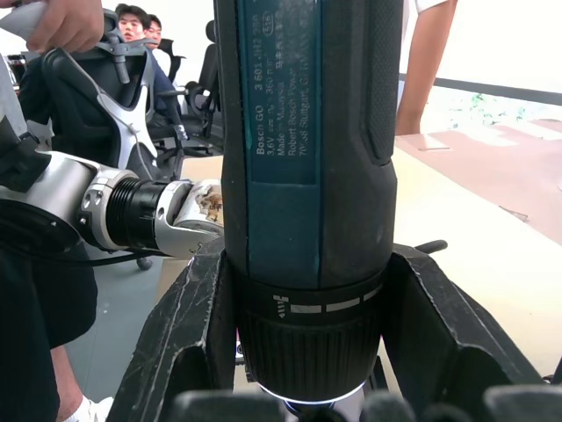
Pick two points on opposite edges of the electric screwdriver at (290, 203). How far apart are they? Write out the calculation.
Real span ≈ 3.5 cm
Opposite edges: (224, 203), (395, 203)
Span in the image = 395 − 224 = 171 px
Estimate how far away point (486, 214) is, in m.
0.400
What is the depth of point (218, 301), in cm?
6.6
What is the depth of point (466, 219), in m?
0.393
